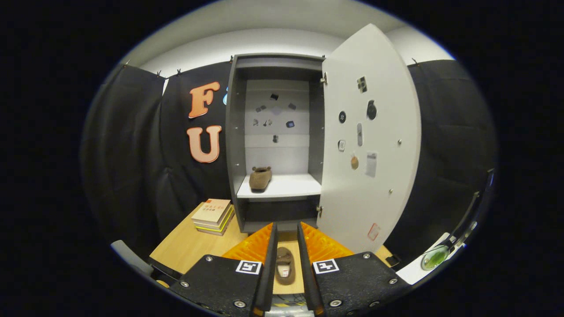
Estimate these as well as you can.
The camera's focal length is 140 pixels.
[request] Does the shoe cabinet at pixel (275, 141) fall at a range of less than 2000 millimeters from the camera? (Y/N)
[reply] Y
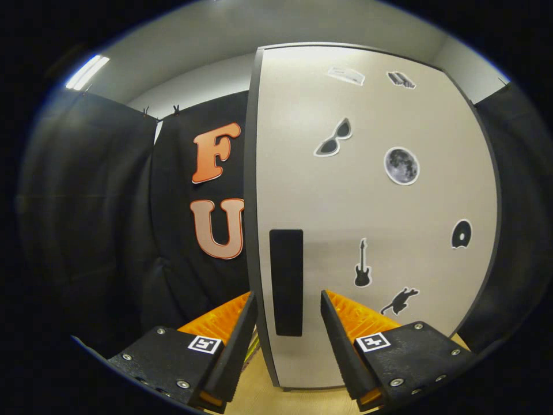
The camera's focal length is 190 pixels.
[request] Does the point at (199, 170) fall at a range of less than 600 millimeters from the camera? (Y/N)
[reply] N
